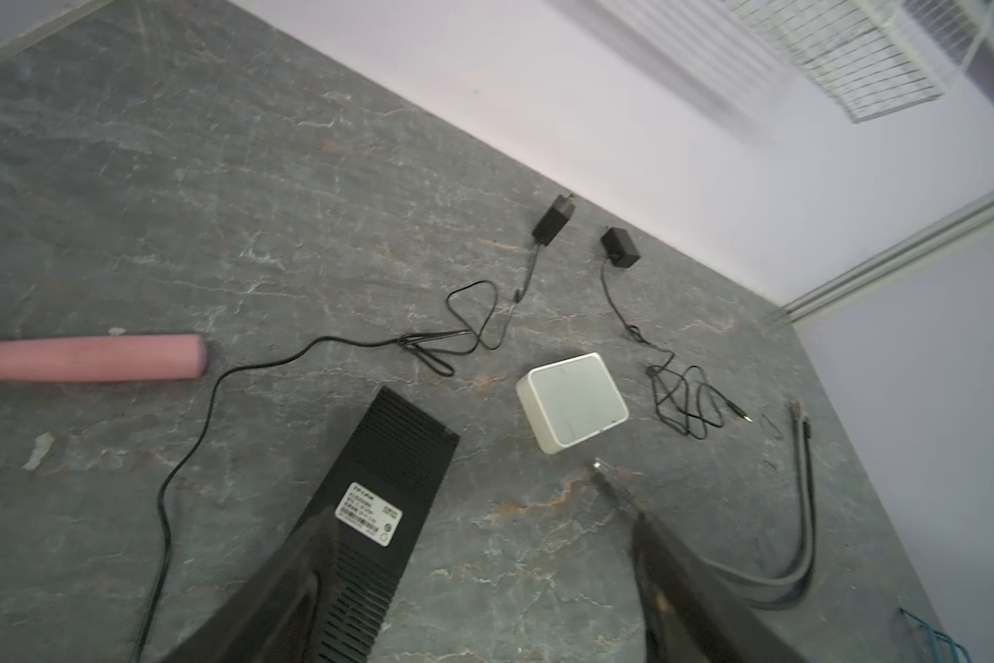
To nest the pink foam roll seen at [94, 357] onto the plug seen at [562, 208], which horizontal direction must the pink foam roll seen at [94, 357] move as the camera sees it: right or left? right
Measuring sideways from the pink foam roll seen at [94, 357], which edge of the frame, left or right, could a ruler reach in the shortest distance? left
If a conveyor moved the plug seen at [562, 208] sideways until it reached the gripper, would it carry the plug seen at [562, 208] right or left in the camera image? left
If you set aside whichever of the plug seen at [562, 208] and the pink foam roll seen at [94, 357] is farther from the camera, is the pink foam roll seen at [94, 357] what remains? yes
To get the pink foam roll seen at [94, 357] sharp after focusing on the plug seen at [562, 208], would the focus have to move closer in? yes
